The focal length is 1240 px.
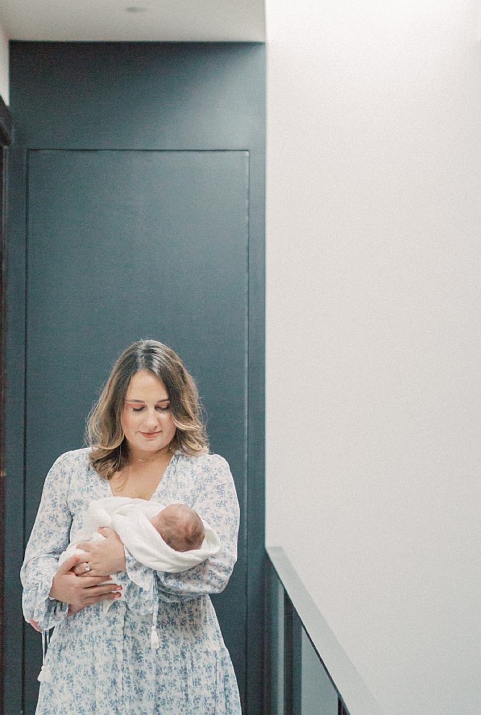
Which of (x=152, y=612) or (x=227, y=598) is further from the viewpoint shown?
(x=227, y=598)

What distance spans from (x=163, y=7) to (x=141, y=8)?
0.07 metres

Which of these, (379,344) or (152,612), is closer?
(152,612)

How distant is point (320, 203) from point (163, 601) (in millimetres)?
2343

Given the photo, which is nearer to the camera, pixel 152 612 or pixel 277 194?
pixel 152 612

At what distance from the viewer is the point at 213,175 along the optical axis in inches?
189

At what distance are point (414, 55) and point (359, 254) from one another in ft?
2.66

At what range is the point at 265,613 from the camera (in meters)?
4.60

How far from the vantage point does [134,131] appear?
15.7ft

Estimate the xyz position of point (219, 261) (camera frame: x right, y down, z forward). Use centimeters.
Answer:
(-8, -37, 480)

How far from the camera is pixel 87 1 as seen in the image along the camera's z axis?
4.22 m

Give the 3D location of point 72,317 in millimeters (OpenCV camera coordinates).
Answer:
(-646, -154, 4733)

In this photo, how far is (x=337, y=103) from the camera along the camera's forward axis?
493cm

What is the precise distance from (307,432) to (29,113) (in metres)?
1.64

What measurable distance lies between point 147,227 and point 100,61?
2.20 feet

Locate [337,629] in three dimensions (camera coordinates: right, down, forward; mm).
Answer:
(371, 1054, 4862)

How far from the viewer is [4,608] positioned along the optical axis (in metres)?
4.65

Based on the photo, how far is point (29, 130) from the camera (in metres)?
4.73

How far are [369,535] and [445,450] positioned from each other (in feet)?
1.46

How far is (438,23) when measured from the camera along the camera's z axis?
194 inches

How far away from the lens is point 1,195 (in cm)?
466
